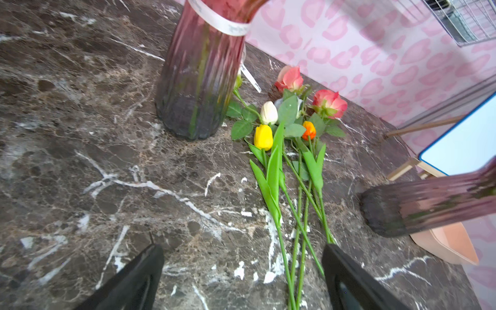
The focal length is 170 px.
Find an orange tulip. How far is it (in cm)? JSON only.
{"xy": [310, 132], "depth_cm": 36.9}
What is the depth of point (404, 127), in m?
0.742
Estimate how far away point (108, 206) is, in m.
0.195
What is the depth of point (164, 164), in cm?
24.1
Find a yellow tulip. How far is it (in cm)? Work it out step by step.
Location: (262, 140)
Opposite edges: (261, 149), (266, 125)
Span in pixels = sqrt((266 - 261)**2 + (149 - 125)**2) = 25 px
Actual span ~ 4.2 cm
Distance from the camera = focal length * actual span / span in pixels = 170 * 4.2 / 25 = 28.6 cm
